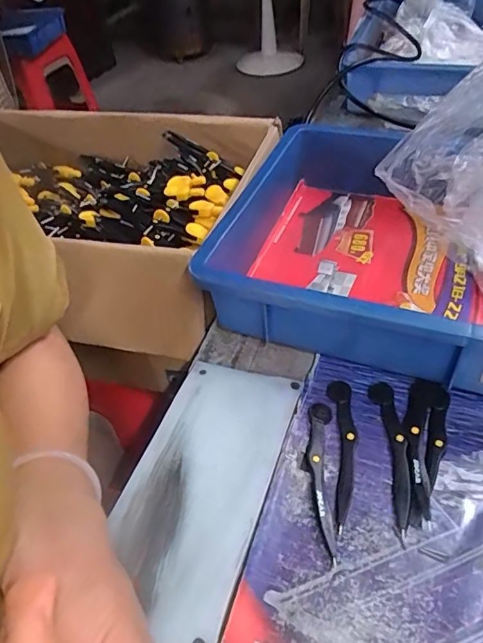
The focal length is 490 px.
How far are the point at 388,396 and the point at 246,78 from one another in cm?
236.8

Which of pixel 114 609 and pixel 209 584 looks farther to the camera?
pixel 209 584

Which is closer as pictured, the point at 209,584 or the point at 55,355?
the point at 209,584

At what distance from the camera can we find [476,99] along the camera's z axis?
0.450 m

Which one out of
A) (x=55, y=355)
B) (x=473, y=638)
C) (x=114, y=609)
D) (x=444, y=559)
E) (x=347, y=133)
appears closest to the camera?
(x=114, y=609)

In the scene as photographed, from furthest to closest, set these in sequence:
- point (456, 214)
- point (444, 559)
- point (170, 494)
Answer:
point (456, 214)
point (170, 494)
point (444, 559)

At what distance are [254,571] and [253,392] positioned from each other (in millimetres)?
132

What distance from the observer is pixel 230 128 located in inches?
24.04

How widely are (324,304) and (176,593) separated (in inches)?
8.31

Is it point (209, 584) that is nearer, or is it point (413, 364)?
point (209, 584)

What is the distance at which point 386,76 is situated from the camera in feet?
2.195

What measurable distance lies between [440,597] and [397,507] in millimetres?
56

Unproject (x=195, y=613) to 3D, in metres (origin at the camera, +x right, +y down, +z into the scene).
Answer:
(-0.027, 0.171, 0.289)

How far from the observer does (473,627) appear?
0.279 meters

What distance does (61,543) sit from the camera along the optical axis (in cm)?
26.5

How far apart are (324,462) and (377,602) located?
0.303 ft

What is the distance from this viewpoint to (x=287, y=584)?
11.88 inches

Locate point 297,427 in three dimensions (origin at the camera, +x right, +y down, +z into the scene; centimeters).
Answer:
(4.2, 8.1, 37.5)

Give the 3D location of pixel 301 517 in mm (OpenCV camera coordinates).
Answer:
(40, 131, 330)

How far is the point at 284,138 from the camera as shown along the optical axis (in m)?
0.557

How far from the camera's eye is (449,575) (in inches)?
11.77

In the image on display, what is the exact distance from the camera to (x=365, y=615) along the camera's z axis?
0.288 meters

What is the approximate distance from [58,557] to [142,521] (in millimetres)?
78
